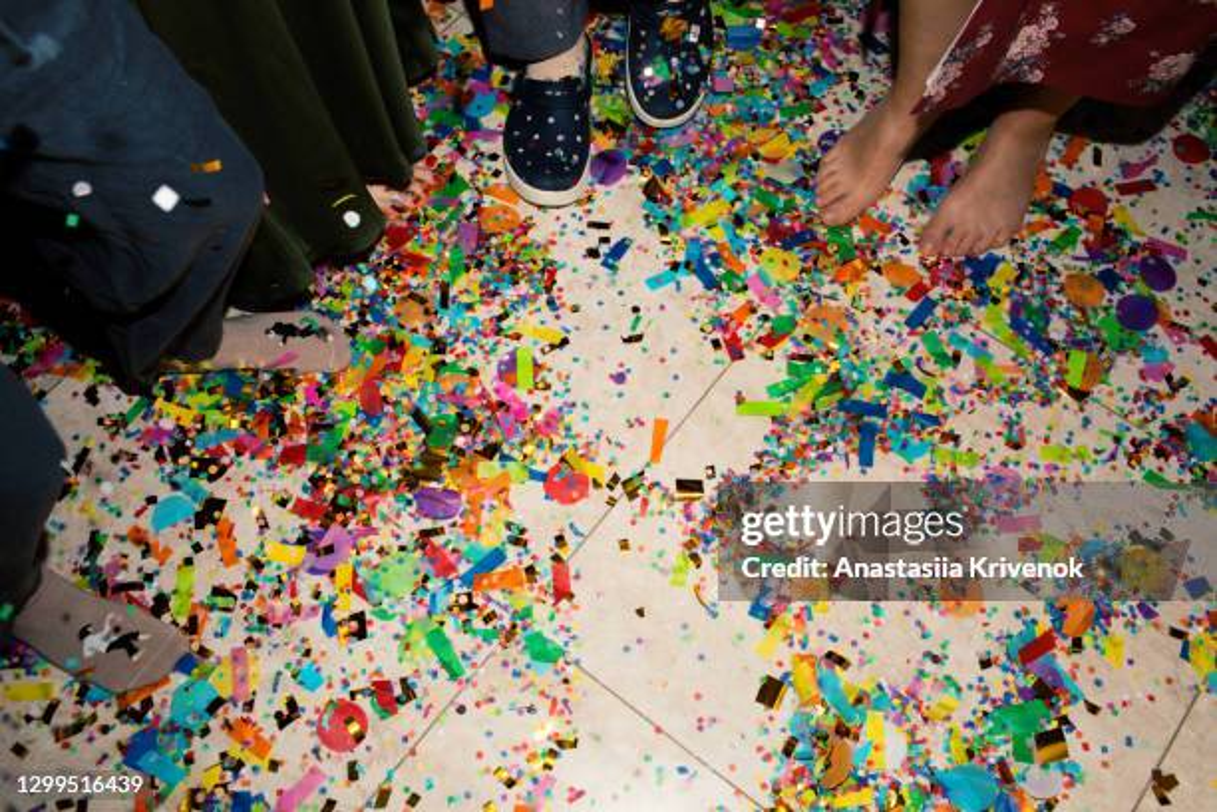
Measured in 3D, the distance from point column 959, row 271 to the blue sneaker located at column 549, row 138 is 1.8 ft.
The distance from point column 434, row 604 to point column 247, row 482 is 0.9 ft.
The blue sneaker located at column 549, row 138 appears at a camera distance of 4.8 ft.
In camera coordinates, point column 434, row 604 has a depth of 4.3 ft.
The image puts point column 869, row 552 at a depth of 4.4 ft.
